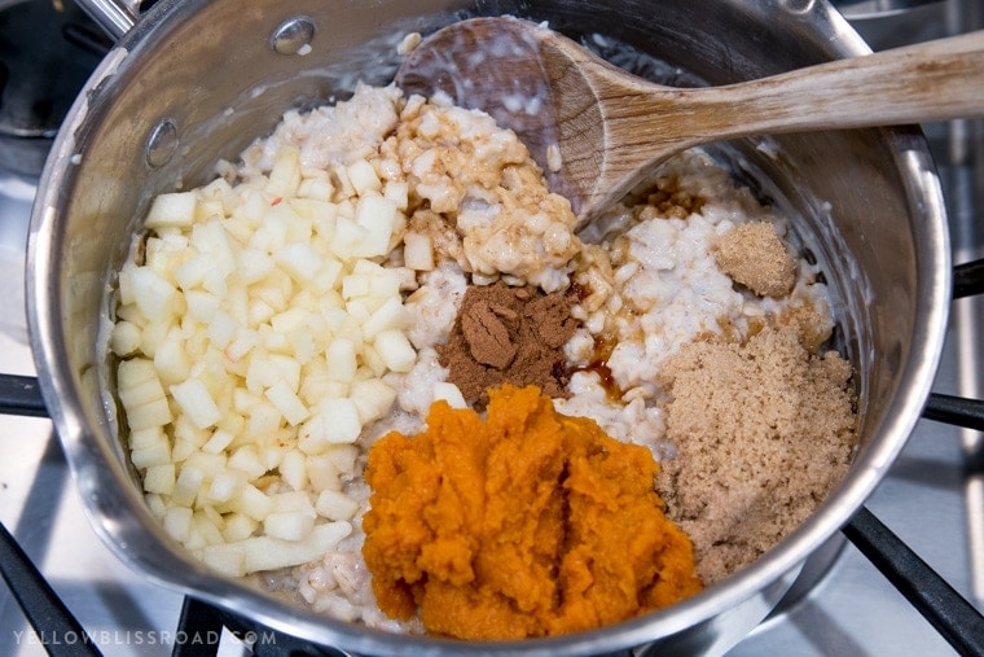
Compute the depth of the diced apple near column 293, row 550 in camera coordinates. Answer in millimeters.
293 mm
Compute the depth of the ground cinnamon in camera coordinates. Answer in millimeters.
313 mm
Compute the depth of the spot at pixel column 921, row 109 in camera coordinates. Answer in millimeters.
264 mm
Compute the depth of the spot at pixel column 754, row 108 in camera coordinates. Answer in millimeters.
289 mm
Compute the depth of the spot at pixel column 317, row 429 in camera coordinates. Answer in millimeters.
301 mm
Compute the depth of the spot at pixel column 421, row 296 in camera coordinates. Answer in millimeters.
322 mm
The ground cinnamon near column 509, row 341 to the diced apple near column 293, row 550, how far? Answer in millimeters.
69 mm
